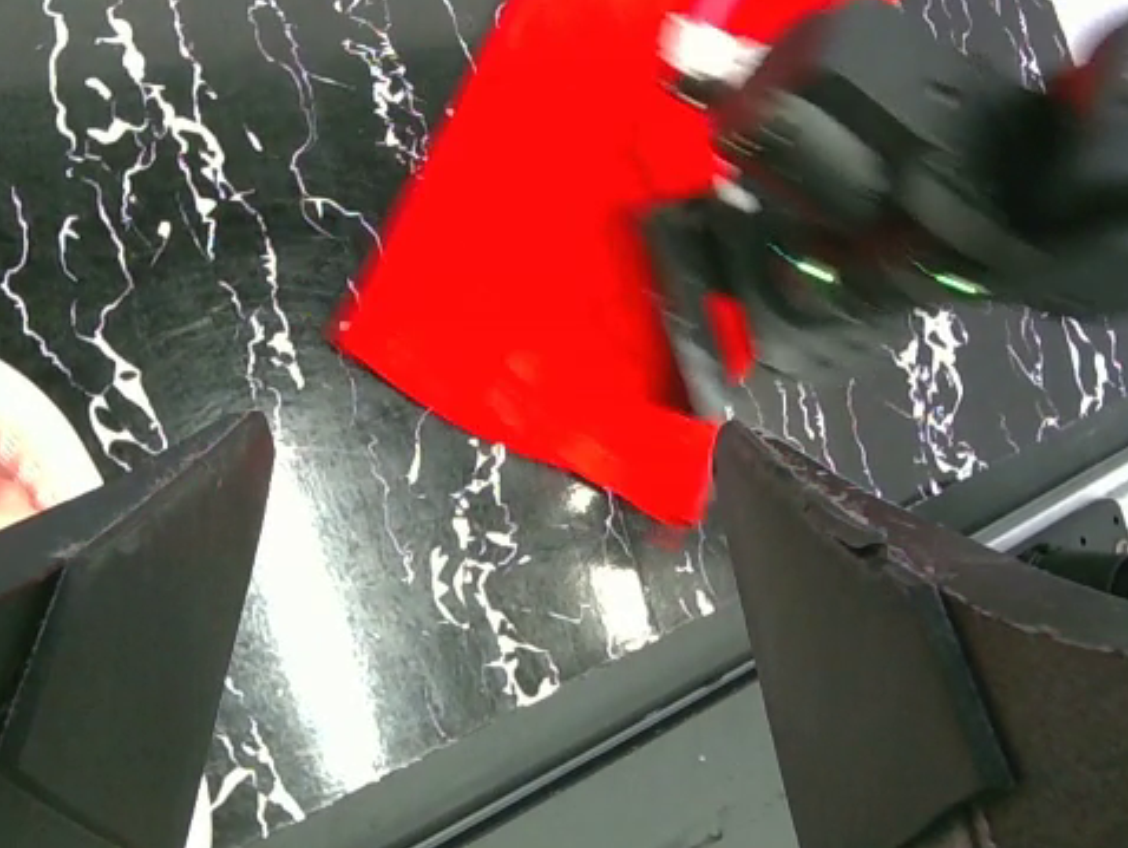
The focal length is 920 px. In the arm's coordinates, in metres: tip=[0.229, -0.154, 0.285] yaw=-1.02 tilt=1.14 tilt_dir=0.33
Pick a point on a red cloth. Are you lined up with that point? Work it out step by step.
Red cloth: at (503, 305)
Where the gripper would land if it went straight down: (222, 492)
Gap right in the image ≈ 0.128 m
Gap up in the image ≈ 0.095 m
Image right, in the arm's axes = (cos(yaw), sin(yaw)) = (cos(-1.02), sin(-1.02)) = (0.523, -0.852)
Image up, in the arm's axes = (-sin(yaw), cos(yaw)) = (0.852, 0.523)
Move = gap right * image right + gap up * image up = 0.128 * (0.523, -0.852) + 0.095 * (0.852, 0.523) = (0.148, -0.059) m
New position = tip + move = (0.229, -0.154) + (0.148, -0.059) = (0.377, -0.213) m
Length of the move = sqrt(0.148^2 + (-0.059)^2) = 0.159 m
Lined up (within 0.02 m)? 0.159 >= 0.02, so no
